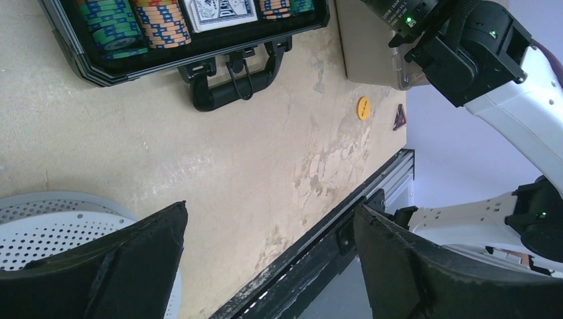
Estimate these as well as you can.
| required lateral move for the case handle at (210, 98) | left |
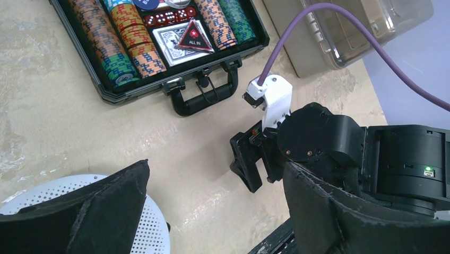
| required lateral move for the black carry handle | left |
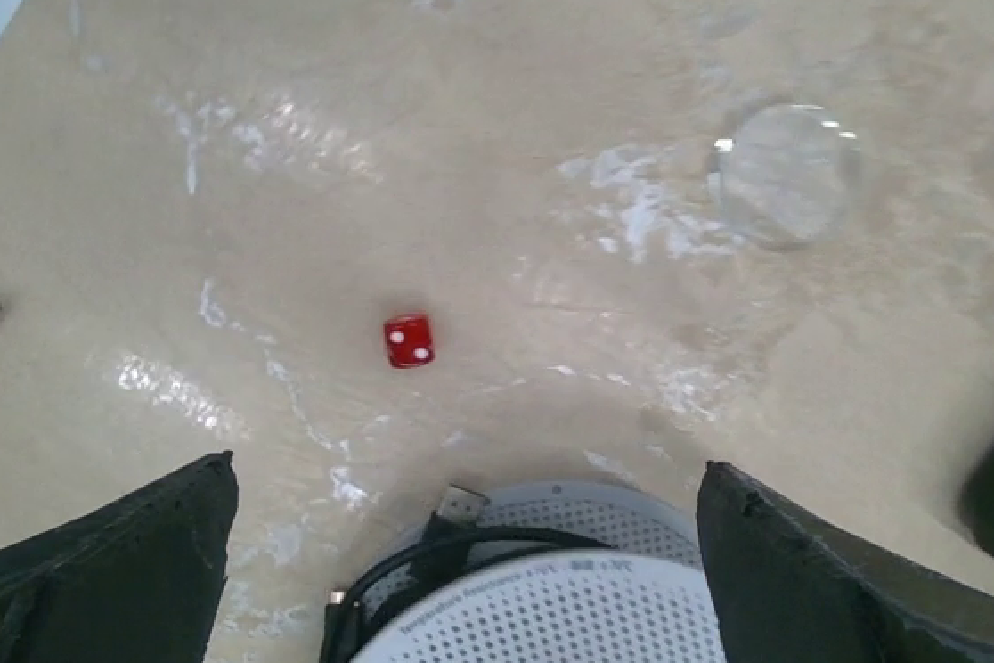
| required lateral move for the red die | left |
